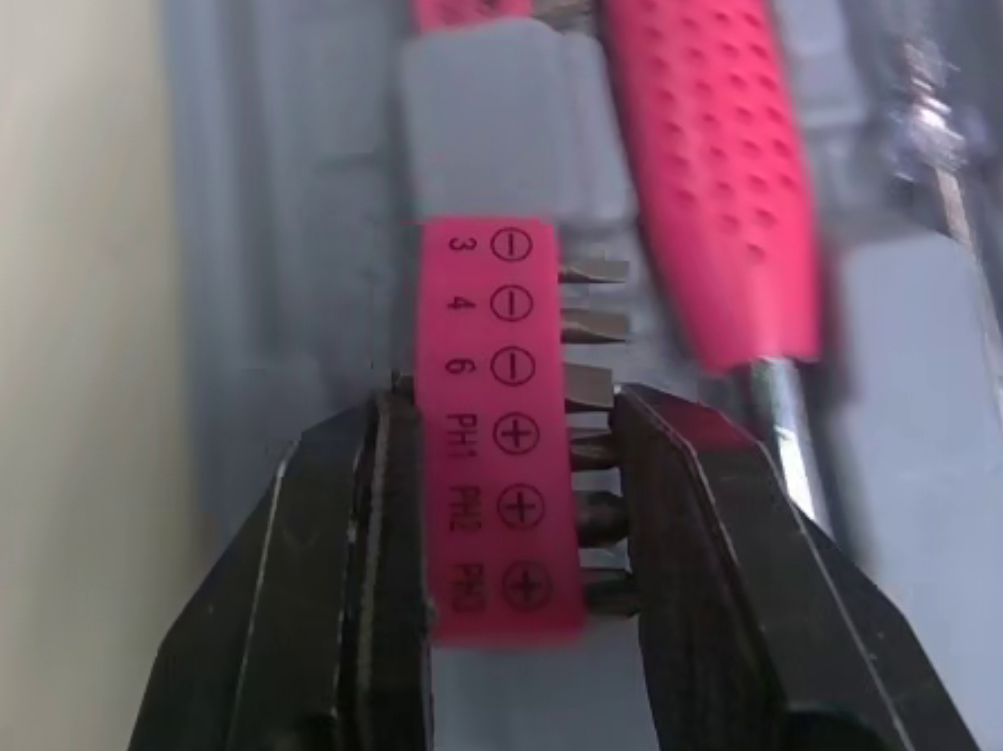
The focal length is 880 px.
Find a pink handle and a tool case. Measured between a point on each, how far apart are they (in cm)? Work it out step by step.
Pink handle: at (723, 181), depth ≈ 10.7 cm
Tool case: at (338, 124), depth ≈ 12.2 cm
Offset in the image plane ≈ 5.0 cm
Depth offset = 12.2 - 10.7 = 1.5 cm
Total distance = √(offset in the image plane² + depth offset²) = √(5.0² + 1.5²) = 5.2 cm
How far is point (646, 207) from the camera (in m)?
0.112
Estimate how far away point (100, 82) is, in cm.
13.1
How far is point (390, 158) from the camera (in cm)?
12.0
